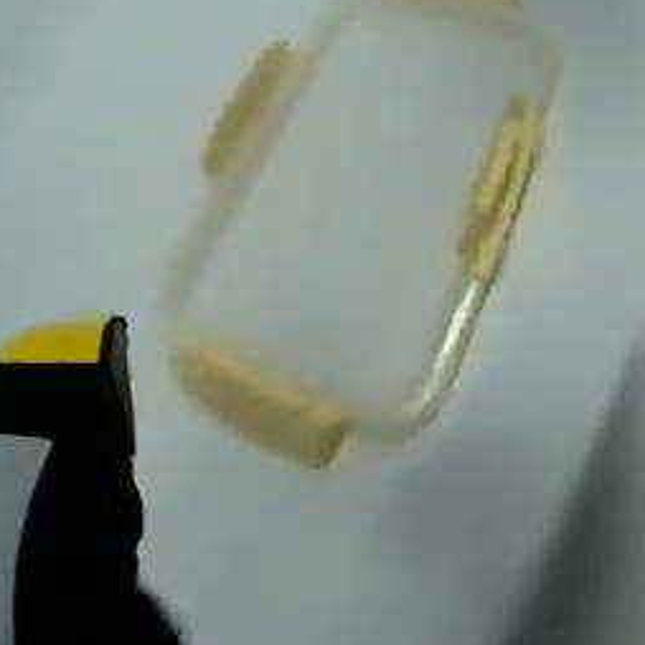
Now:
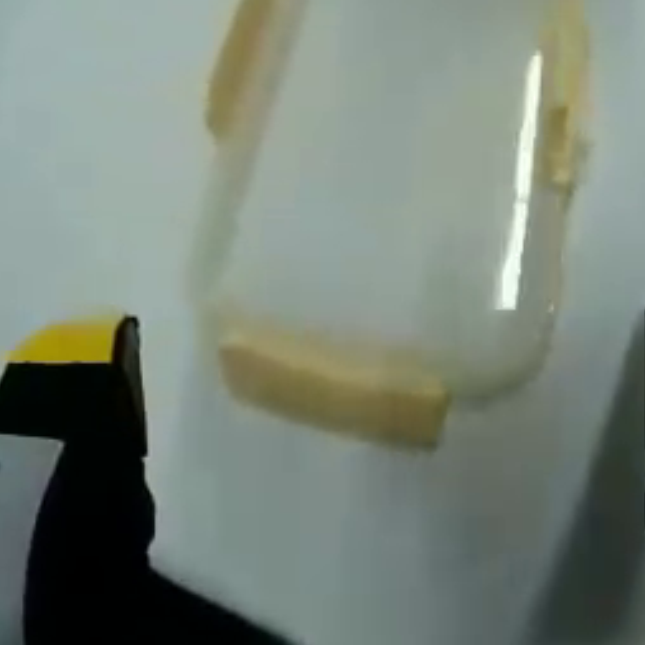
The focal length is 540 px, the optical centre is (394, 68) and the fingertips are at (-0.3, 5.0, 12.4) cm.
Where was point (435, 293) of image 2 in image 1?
[359, 340]
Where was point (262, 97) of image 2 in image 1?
[257, 153]
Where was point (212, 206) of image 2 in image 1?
[195, 235]
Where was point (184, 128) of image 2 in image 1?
[184, 164]
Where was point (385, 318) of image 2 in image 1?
[315, 352]
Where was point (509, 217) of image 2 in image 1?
[432, 292]
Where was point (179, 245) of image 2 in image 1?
[163, 262]
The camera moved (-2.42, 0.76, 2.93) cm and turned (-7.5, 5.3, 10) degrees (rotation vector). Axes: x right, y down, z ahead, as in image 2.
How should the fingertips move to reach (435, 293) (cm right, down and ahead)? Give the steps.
In image 1: (359, 340)
Lens distortion: significant, but it mostly cancels in the depth
With the camera's turn undone = (359, 340) rotated by (7.5, -5.3, -10) degrees = (352, 264)
Parallax in x = 352 - 435 = -83 px
Pixels from centre = 352 - 394 = -42 px
Depth = (focal length * move right - pixels from centre * move ahead) / parallax = (540 * (-2.42) - (-42) * 2.93) / (-83) = (-1306.8 - (-123.06)) / (-83) = -1183.74 / (-83) = 14.3 cm
Right of the camera ~ 1.2 cm
Down from the camera ~ 6.3 cm
Offset = (right, down, depth) - fingertips = (1.2, 6.3, 14.3) - (-0.3, 5.0, 12.4) = (1.5, 1.3, 1.9) cm
Is that point where the fingertips would close? no
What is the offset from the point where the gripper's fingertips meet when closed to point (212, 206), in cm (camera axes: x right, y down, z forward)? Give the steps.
In image 1: (195, 235)
Lens distortion: too large to triangulate
Estimated depth ~ 17.0 cm
Right of the camera ~ -6.1 cm
Down from the camera ~ 4.6 cm
Offset = (right, down, depth) - fingertips = (-6.1, 4.6, 17.0) - (-0.3, 5.0, 12.4) = (-5.8, -0.4, 4.6) cm
Is that point where the fingertips would close? no
